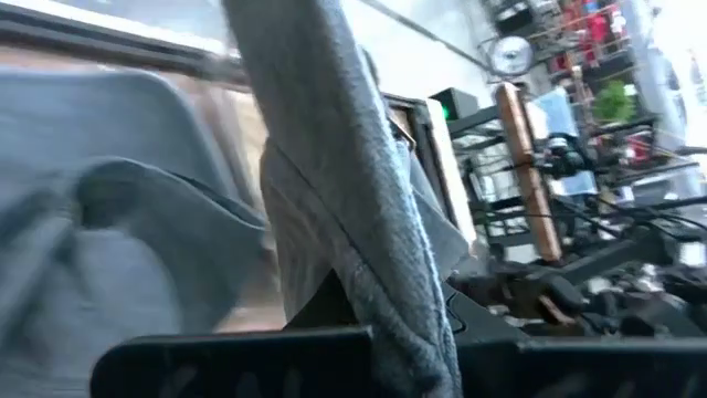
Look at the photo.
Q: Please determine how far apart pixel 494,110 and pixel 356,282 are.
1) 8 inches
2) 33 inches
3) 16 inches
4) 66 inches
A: 4
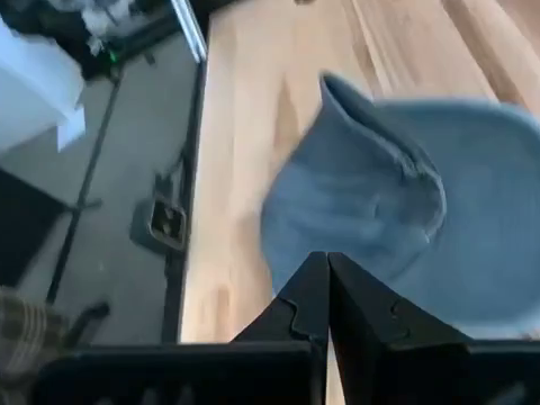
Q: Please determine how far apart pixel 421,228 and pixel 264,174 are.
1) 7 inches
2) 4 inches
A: 1
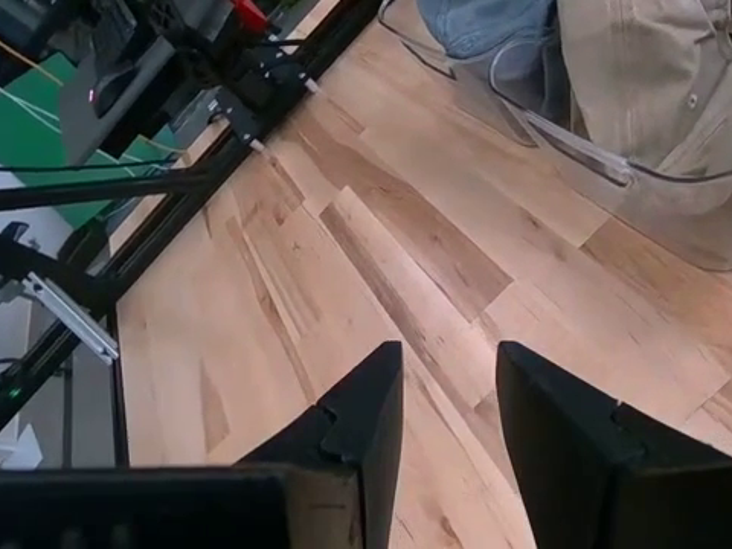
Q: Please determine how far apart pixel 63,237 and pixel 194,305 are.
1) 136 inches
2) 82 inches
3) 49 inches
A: 1
